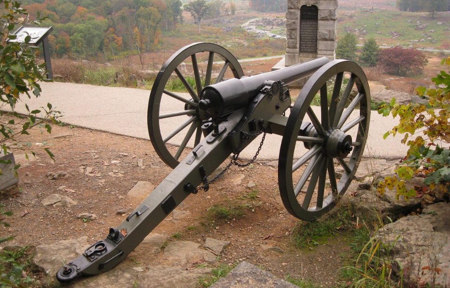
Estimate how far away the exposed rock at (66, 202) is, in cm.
343.9
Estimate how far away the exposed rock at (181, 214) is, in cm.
331.8
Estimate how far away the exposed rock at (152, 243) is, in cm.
273.6
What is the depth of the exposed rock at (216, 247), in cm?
276.6
